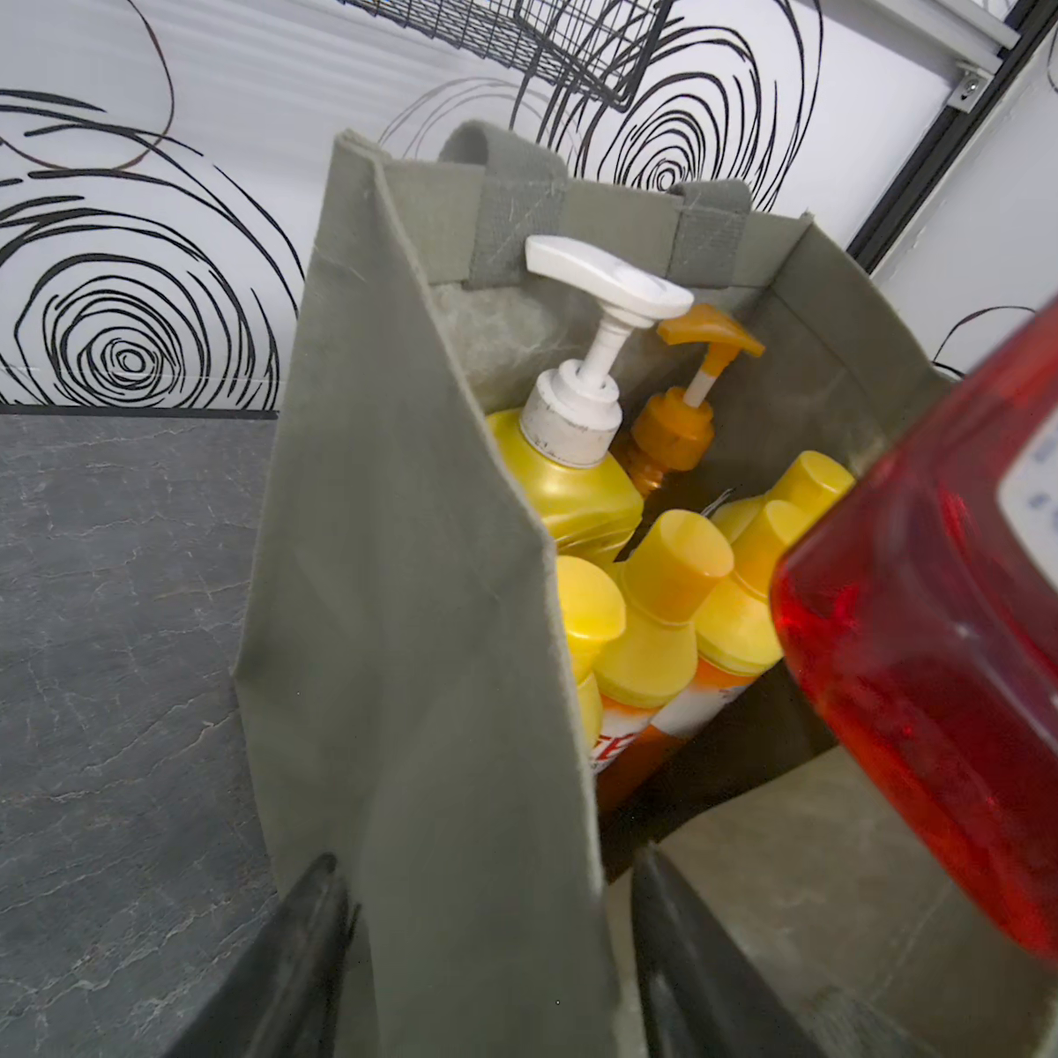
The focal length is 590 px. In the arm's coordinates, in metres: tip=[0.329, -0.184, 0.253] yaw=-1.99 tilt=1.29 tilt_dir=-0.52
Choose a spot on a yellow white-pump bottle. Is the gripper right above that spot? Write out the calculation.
Yellow white-pump bottle: at (562, 474)
Where the gripper would land: below the image
Offset right in the image ≈ 0.039 m
Offset up in the image ≈ 0.141 m
Image right, in the arm's axes = (cos(yaw), sin(yaw)) = (cos(-1.99), sin(-1.99)) = (-0.407, -0.913)
Image up, in the arm's axes = (-sin(yaw), cos(yaw)) = (0.913, -0.407)
Move = offset right × image right + offset up × image up = 0.039 × (-0.407, -0.913) + 0.141 × (0.913, -0.407) = (0.113, -0.093) m
New position = tip + move = (0.329, -0.184) + (0.113, -0.093) = (0.442, -0.277) m
Length of the move = √(0.113² + (-0.093)²) = 0.146 m
Lined up (within 0.02 m)? 0.146 ≥ 0.02, so no
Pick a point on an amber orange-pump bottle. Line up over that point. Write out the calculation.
Amber orange-pump bottle: at (683, 429)
Where the gripper would land: below the image
Offset right in the image ≈ 0.105 m
Offset up in the image ≈ 0.197 m
Image right, in the arm's axes = (cos(yaw), sin(yaw)) = (cos(-1.99), sin(-1.99)) = (-0.407, -0.913)
Image up, in the arm's axes = (-sin(yaw), cos(yaw)) = (0.913, -0.407)
Move = offset right × image right + offset up × image up = 0.105 × (-0.407, -0.913) + 0.197 × (0.913, -0.407) = (0.137, -0.176) m
New position = tip + move = (0.329, -0.184) + (0.137, -0.176) = (0.466, -0.360) m
Length of the move = √(0.137² + (-0.176)²) = 0.223 m
Already lined up (within 0.02 m)? 0.223 ≥ 0.02, so no
